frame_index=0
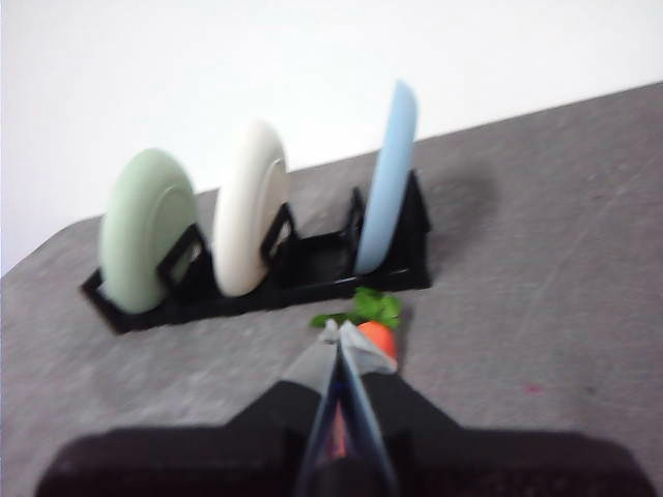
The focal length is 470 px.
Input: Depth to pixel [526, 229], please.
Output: Approximately 0.487 m
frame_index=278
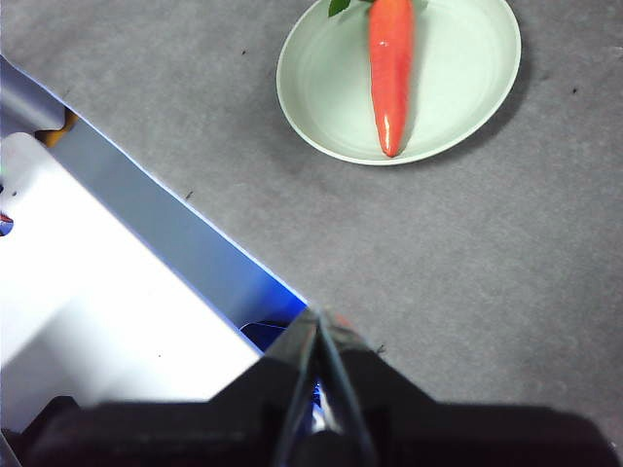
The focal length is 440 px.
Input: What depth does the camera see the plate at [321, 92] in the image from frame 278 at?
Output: Approximately 0.400 m
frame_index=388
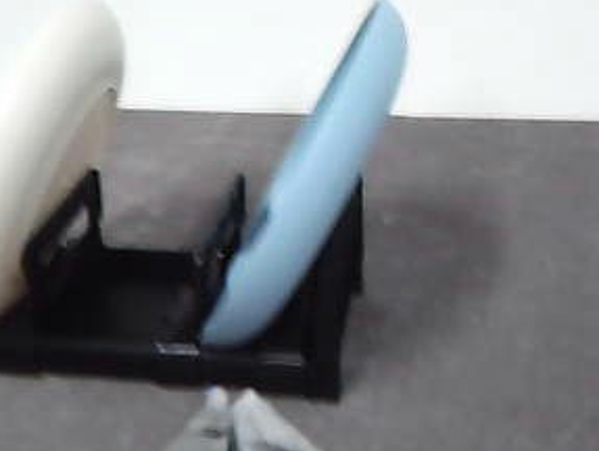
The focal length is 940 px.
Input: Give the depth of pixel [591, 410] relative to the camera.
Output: Approximately 0.461 m
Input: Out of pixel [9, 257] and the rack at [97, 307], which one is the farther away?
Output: The rack at [97, 307]
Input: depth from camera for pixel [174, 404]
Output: Approximately 0.475 m
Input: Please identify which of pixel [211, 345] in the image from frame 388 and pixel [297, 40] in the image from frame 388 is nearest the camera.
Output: Pixel [211, 345] in the image from frame 388
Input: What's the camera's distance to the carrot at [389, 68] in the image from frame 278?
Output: Approximately 0.349 m
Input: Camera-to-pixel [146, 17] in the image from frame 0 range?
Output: Approximately 0.750 m
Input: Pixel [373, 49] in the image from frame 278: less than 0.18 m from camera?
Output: No
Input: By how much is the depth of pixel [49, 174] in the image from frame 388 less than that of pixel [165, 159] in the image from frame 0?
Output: 0.069 m
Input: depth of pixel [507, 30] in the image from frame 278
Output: Approximately 0.348 m
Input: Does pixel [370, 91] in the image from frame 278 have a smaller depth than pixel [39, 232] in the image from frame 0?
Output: Yes
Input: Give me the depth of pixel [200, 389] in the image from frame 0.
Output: Approximately 0.452 m
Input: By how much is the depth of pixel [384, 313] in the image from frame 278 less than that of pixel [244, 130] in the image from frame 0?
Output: 0.110 m
